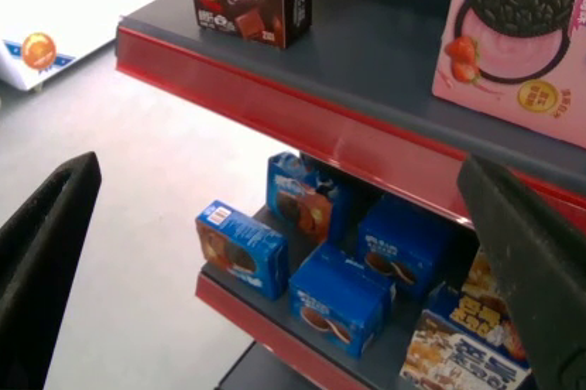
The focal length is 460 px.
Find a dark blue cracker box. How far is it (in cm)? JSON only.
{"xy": [244, 247], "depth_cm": 62.7}
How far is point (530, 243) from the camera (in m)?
0.095
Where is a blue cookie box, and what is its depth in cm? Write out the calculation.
Location: (407, 233)
Opposite edges: (360, 224), (440, 264)
Size in pixels = √((440 - 360)² + (264 - 224)²) = 89 px
Real size ≈ 11.3 cm
Depth = focal length · real size / size in pixels = 460 · 11.3 / 89 = 58.4 cm
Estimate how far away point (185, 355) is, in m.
1.141
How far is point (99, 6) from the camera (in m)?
2.089
